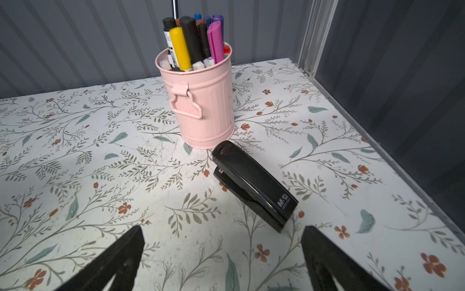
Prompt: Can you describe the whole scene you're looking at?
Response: A pale surface with a pattern of leafy sprigs and small orange-brown flowers fills most of the view, with dark grey panels behind it and to the right. A pink container full of pens and markers stands near the back, and a black stapler lies in front of it. The dark tips of a gripper show at the bottom edge.

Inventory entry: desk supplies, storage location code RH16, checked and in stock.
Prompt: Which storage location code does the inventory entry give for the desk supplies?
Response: The storage location code is RH16.

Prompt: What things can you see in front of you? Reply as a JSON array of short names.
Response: ["pink bucket-shaped holder", "pens and markers", "black stapler", "floral-patterned surface", "grey panels"]

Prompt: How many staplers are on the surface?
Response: Just one.

